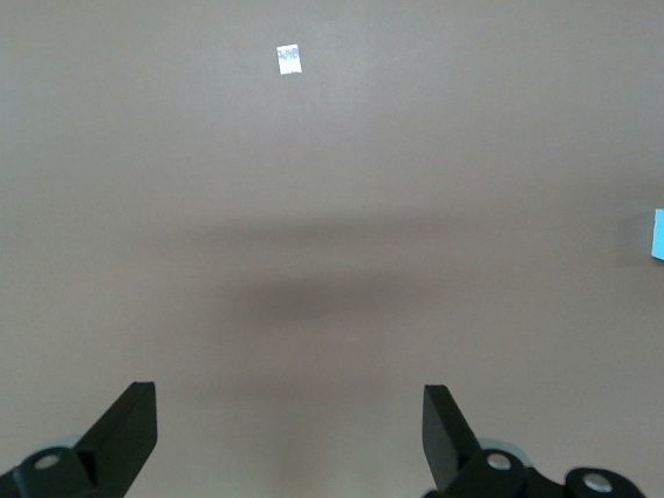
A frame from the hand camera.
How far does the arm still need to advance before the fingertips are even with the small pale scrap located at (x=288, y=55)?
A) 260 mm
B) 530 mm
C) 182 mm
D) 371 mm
D
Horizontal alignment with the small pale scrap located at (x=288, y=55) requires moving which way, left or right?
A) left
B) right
A
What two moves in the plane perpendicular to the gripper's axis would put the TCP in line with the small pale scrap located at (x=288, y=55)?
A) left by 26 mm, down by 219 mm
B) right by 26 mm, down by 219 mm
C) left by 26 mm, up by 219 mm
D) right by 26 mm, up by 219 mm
C
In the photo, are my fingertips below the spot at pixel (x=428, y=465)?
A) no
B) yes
A
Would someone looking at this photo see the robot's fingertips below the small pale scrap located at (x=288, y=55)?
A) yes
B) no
A
